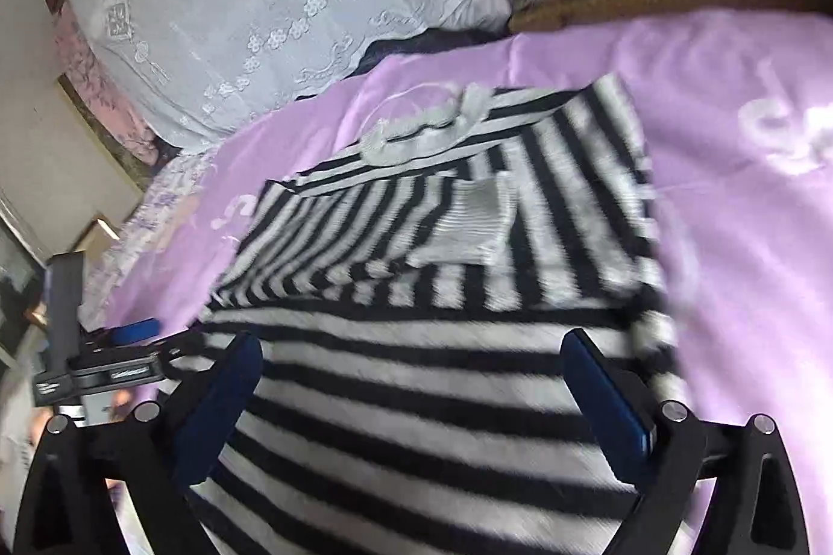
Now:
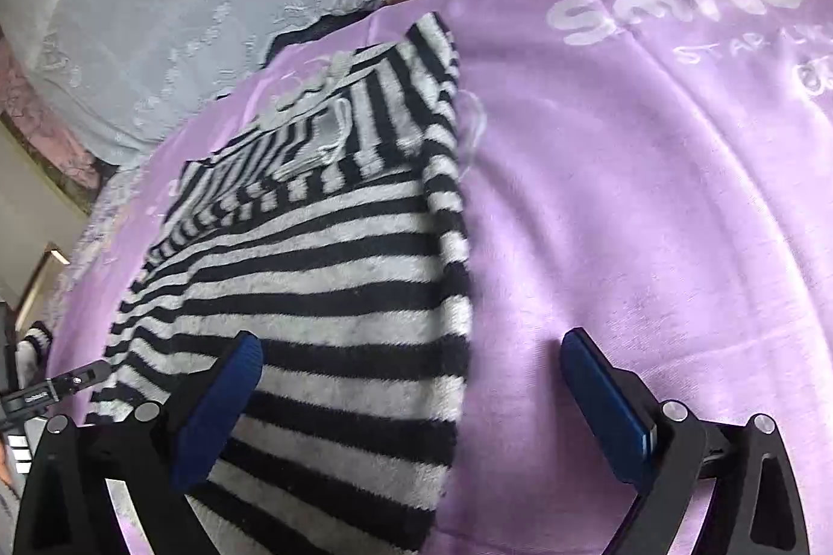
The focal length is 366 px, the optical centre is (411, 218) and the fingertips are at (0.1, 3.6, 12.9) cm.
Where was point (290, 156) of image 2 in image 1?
[425, 231]
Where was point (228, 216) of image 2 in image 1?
[334, 290]
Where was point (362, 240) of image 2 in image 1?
[562, 416]
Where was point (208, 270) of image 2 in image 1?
[312, 371]
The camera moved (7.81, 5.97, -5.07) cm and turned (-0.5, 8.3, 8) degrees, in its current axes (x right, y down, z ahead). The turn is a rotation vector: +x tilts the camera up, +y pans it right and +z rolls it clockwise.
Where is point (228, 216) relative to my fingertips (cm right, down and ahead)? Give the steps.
Match in image 1: (334, 290)
Lens distortion: significant, but it mostly cancels in the depth
Without the rotation = (334, 290) rotated by (0.5, -8.3, -8) degrees = (288, 304)
Shift in y = 304 - 216 = 88 px
Pixels from centre = 304 - 218 = 86 px
Depth = (focal length × move down - pixels from centre × move ahead) / shift = (366 × 5.97 - 86 × (-5.07)) / 88 = (2185.02 - (-436.02)) / 88 = 2621.04 / 88 = 29.8 cm
Right of the camera ≈ -16.3 cm
Down from the camera ≈ -0.2 cm
Offset = (right, down, depth) - fingertips = (-16.3, -0.2, 29.8) - (0.1, 3.6, 12.9) = (-16.4, -3.8, 16.9) cm
Between the fingers? no
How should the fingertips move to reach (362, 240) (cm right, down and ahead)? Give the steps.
Match in image 1: (562, 416)
Lens distortion: too large to triangulate
Estimated depth ≈ 18.8 cm
Right of the camera = (x - centre x) × depth / focal length = (362 - 411) × 18.8 / 366 = -2.5 cm
Down from the camera = (y - centre y) × depth / focal length = (240 - 218) × 18.8 / 366 = 1.1 cm
Offset = (right, down, depth) - fingertips = (-2.5, 1.1, 18.8) - (0.1, 3.6, 12.9) = (-2.6, -2.5, 5.9) cm
Between the fingers? no
